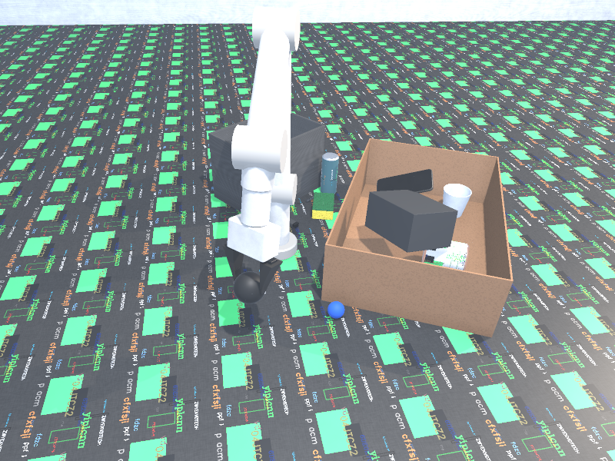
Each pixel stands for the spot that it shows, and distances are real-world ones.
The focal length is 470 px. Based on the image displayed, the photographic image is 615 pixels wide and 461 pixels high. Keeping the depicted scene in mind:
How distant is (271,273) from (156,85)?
1797mm

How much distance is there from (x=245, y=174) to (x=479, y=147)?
4.418 feet

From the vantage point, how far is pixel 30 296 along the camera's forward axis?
1129 mm

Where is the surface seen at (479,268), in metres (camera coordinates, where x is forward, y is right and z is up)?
(1.266, 0.462, -0.102)

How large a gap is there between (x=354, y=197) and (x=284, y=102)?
43.4cm

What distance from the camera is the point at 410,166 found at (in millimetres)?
1538

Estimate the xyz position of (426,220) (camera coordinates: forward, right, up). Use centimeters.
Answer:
(112.7, 28.4, 2.3)

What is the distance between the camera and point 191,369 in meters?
0.972

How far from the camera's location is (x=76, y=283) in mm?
1169

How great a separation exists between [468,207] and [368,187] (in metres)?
0.331

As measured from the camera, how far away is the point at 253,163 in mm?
823

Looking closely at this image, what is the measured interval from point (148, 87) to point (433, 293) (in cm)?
187.3

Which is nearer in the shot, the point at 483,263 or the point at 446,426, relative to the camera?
the point at 446,426

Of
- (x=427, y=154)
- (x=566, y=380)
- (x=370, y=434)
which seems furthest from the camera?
(x=427, y=154)

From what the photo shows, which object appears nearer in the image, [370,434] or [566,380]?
[370,434]

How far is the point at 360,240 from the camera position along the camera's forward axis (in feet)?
4.429

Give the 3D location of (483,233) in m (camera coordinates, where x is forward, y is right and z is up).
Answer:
(1.402, 0.522, -0.008)

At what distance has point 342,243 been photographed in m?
1.316

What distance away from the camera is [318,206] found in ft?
4.684

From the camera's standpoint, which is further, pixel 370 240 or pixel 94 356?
pixel 370 240

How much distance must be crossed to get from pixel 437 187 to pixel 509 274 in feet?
1.975

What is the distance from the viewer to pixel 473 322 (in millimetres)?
1061

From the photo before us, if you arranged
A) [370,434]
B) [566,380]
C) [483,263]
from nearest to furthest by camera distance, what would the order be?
[370,434] < [566,380] < [483,263]
